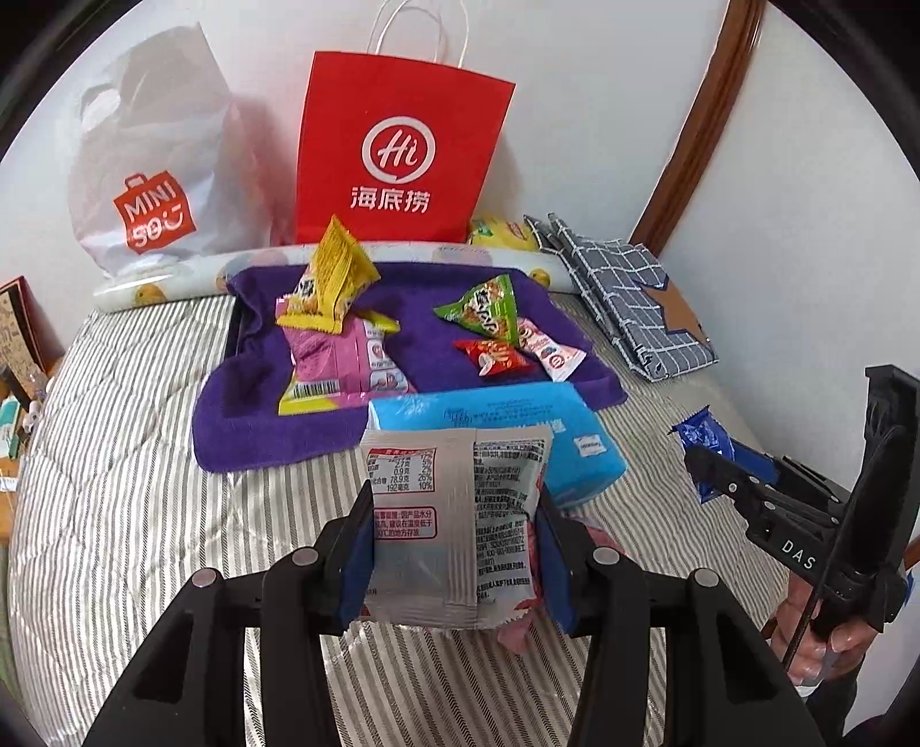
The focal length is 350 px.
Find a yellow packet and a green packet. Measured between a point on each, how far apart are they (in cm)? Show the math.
Yellow packet: pixel (340, 270), depth ≈ 22.8 cm
Green packet: pixel (487, 310), depth ≈ 33.6 cm
Gap across the image ≈ 11.2 cm
Depth gap = 33.6 − 22.8 = 10.8 cm
Total distance = √(gap across the image² + depth gap²) = √(11.2² + 10.8²) = 15.6 cm
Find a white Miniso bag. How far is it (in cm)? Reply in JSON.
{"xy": [199, 200], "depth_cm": 24.7}
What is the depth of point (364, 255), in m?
0.261
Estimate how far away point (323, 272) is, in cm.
22.5
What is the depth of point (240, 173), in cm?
27.0
